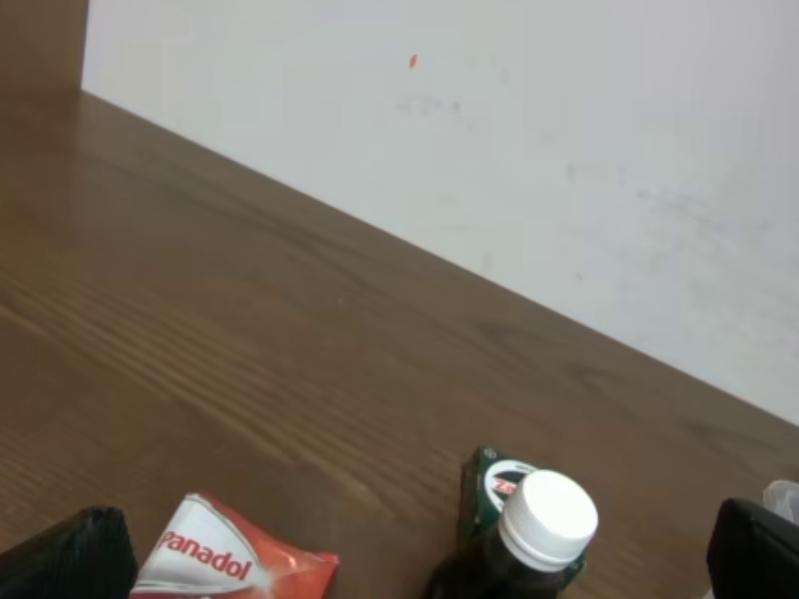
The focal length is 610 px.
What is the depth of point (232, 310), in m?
0.430
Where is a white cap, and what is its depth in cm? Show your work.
Pixel: (549, 515)
Opposite edges: (518, 560), (576, 483)
Apparent size = sqrt((576 - 518)^2 + (560 - 483)^2) = 96 px
Real size: about 3.4 cm
Depth = focal length * real size / apparent size = 610 * 3.4 / 96 = 21.6 cm
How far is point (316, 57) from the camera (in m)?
0.583
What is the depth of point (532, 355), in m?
0.528
